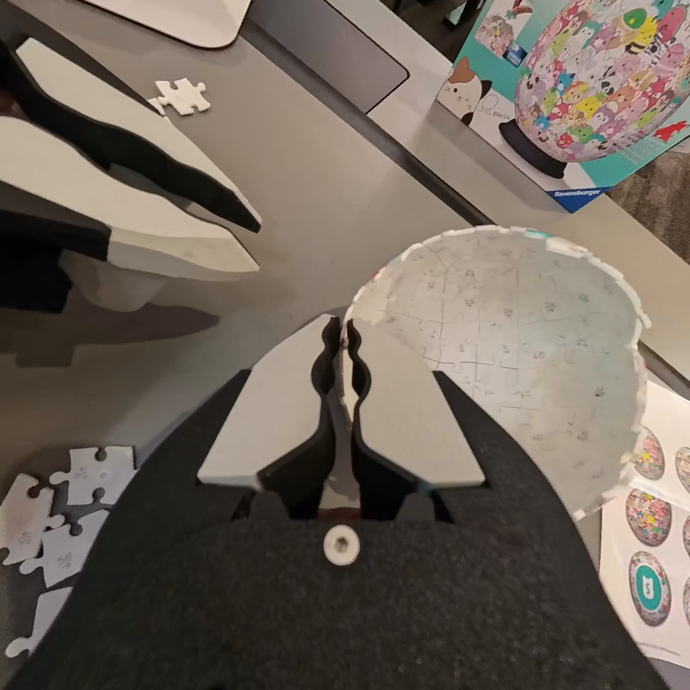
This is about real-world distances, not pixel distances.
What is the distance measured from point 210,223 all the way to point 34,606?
18.4 cm

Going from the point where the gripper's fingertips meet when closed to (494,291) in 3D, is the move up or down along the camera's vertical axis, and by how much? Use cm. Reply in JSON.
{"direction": "up", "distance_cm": 1.9}

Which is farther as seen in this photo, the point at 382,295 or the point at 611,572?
the point at 611,572

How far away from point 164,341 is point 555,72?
0.367m

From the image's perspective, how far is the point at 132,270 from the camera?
0.368 feet

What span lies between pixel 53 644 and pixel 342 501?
5.81 inches

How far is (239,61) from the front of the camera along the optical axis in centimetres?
24.4

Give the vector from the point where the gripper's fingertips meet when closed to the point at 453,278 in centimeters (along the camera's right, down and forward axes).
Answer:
(6.0, -2.6, 1.5)

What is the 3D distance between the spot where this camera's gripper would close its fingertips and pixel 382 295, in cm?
2.7

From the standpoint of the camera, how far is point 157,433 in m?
0.158

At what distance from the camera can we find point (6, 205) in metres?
0.073

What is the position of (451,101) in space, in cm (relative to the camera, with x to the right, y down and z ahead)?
(10.9, -24.9, 29.6)

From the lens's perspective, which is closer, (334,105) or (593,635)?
(593,635)

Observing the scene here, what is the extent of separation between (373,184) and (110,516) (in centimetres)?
26.8

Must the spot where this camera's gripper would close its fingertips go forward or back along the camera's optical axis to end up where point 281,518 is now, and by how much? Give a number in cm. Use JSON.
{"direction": "back", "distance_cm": 8.7}

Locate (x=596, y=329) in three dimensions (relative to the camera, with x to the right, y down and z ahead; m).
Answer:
(0.112, -0.007, 0.129)

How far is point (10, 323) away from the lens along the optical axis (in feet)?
0.503

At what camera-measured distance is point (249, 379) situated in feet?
0.294

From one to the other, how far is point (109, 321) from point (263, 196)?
0.435 ft

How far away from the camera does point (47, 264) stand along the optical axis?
0.315 ft

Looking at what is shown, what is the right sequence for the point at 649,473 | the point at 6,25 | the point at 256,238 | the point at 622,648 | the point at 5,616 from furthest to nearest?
the point at 649,473 > the point at 256,238 > the point at 5,616 > the point at 6,25 > the point at 622,648

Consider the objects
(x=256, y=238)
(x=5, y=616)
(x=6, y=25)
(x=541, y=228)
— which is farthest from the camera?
(x=541, y=228)

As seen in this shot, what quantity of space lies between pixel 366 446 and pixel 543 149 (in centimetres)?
35.9

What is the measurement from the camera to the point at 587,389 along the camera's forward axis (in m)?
0.135

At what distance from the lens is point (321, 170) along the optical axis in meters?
0.237

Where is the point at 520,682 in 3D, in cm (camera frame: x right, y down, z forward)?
(2.2, 4.3, 3.7)

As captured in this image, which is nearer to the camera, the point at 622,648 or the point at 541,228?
the point at 622,648
